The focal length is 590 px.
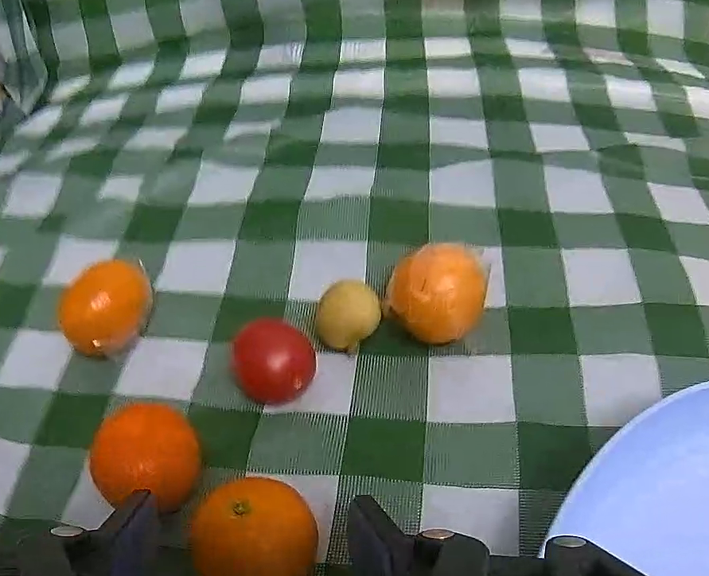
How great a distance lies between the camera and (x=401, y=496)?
7.47 inches

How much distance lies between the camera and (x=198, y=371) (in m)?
0.23

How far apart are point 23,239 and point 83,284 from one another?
0.10 meters

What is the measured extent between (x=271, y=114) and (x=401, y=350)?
197 millimetres

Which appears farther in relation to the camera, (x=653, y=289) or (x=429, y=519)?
(x=653, y=289)

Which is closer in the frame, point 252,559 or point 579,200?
point 252,559

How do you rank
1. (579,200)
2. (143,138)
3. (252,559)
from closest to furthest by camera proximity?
(252,559), (579,200), (143,138)

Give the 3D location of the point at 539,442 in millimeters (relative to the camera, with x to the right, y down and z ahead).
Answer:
(68, 53, 202)

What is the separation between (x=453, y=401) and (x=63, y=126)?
346 millimetres

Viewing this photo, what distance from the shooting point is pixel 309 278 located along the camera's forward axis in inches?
10.40

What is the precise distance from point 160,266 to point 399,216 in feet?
0.38

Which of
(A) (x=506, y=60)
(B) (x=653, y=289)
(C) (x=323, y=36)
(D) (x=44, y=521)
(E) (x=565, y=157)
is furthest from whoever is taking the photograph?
(C) (x=323, y=36)

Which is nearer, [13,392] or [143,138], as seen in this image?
[13,392]

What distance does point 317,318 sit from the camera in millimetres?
238

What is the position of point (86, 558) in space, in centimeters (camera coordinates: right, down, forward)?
(-4.3, 4.4, 8.3)

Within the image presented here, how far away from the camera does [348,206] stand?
29.1 centimetres

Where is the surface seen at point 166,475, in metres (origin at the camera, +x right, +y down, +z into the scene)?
(-0.059, 0.059, 0.175)

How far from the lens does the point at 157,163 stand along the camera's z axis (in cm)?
32.9

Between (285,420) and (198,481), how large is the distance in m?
0.04

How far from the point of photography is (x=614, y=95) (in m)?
0.36

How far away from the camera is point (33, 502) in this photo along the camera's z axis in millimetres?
186

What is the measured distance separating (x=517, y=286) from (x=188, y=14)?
34.7cm

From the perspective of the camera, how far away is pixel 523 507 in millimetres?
184
